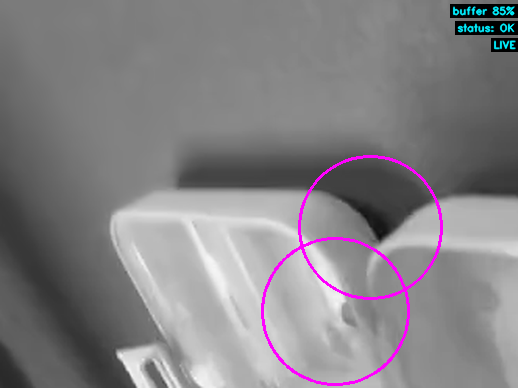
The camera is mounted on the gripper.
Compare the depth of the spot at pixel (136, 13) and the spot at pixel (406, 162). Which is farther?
the spot at pixel (136, 13)

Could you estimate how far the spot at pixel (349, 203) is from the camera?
11.6 cm

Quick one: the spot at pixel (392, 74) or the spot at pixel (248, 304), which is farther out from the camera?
the spot at pixel (248, 304)

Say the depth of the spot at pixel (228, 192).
13.5 cm

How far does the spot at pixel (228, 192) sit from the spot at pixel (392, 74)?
5.2 cm

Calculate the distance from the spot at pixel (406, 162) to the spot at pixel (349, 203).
1.8 cm

